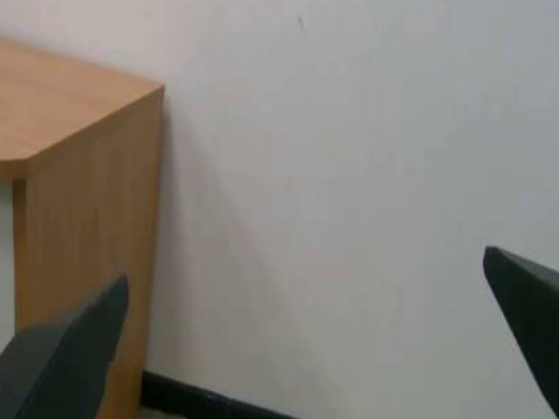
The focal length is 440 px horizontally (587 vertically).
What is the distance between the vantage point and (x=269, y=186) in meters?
0.66

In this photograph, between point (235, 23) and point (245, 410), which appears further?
point (245, 410)

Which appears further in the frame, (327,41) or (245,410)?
(245,410)

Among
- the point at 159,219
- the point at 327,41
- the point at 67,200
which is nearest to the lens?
the point at 67,200

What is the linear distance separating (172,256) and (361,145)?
32.4 cm

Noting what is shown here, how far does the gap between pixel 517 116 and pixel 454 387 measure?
0.34 meters

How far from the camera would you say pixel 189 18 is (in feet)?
2.00

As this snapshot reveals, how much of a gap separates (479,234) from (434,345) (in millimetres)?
153

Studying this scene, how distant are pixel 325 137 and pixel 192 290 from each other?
0.28 metres

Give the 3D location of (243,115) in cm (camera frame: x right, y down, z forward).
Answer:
(-5.2, -10.2, 63.6)

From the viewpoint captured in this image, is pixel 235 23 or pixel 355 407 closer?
pixel 235 23

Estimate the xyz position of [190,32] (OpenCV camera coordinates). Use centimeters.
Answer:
(-12.4, -18.5, 61.5)

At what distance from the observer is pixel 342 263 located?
0.68 meters

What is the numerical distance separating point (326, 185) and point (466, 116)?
0.671 feet

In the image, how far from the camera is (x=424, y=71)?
0.60 m

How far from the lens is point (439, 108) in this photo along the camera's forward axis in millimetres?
609

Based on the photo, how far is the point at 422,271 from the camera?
2.199 feet

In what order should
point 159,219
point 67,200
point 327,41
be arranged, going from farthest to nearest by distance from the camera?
point 159,219 → point 327,41 → point 67,200

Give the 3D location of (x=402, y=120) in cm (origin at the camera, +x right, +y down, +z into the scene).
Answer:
(17.1, -9.3, 61.8)

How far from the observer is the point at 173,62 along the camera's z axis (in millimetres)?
627

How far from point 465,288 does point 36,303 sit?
0.58m

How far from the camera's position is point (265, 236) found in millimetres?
680

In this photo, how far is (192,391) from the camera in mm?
763
